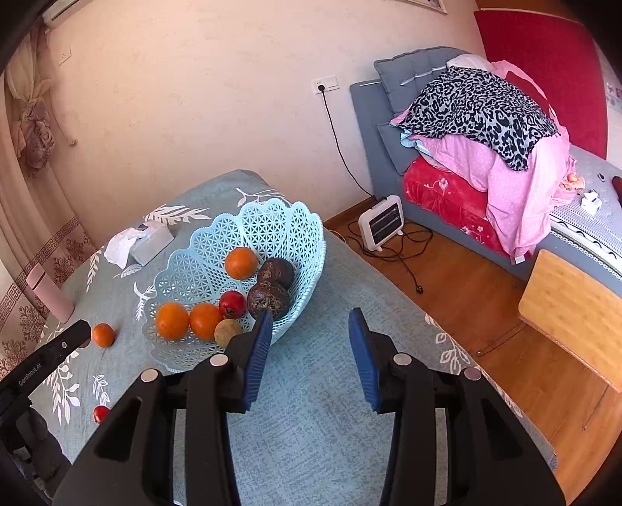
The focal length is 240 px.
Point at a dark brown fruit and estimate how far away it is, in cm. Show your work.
Pixel: (268, 296)
Opposite edges: (246, 298), (290, 302)
Span in the image = √((290 − 246)² + (302 − 298)²) = 44 px
True span ≈ 4.0 cm
Distance = focal length × true span ÷ span in the image = 240 × 4.0 ÷ 44 = 21.8 cm
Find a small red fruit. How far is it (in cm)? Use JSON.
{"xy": [232, 304], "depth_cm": 22.1}
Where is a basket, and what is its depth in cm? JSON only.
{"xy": [273, 229], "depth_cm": 28.5}
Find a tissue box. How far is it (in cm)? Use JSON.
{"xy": [158, 238], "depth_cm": 40.7}
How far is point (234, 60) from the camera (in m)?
0.858
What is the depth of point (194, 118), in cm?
92.3
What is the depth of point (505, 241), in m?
0.783
